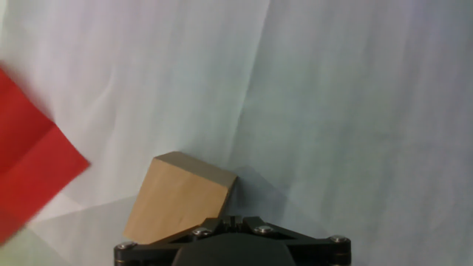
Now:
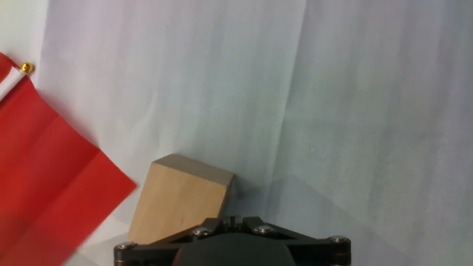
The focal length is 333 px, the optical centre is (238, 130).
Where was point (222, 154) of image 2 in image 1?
[178, 138]
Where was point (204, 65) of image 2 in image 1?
[166, 46]
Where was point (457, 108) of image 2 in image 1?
[420, 110]
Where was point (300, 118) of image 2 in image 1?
[260, 108]
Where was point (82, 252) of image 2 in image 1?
[30, 228]
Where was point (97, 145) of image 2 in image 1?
[53, 120]
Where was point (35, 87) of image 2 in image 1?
out of view
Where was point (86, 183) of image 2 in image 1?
[38, 157]
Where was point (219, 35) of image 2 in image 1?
[184, 17]
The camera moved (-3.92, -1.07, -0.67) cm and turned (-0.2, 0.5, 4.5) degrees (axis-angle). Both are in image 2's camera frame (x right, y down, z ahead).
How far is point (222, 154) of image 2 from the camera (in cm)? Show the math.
Match in image 1: (178, 138)
Lens distortion: small
With the camera's turn undone = (178, 138) rotated by (0.2, -0.5, -4.5) degrees = (176, 142)
Shift in x = 176 - 222 = -46 px
Pixels from centre = 176 - 238 = -62 px
Depth = (focal length * move right - pixels from centre * move ahead) / shift = (333 * (-3.92) - (-62) * (-0.67)) / (-46) = (-1305.36 - 41.54) / (-46) = -1346.9 / (-46) = 29.3 cm
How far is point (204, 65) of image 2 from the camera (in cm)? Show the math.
Match in image 1: (166, 46)
Lens distortion: small
With the camera's turn undone = (166, 46) rotated by (0.2, -0.5, -4.5) degrees = (156, 51)
Shift in x = 156 - 204 = -48 px
Pixels from centre = 156 - 238 = -82 px
Depth = (focal length * move right - pixels from centre * move ahead) / shift = (333 * (-3.92) - (-82) * (-0.67)) / (-48) = (-1305.36 - 54.94) / (-48) = -1360.3 / (-48) = 28.3 cm
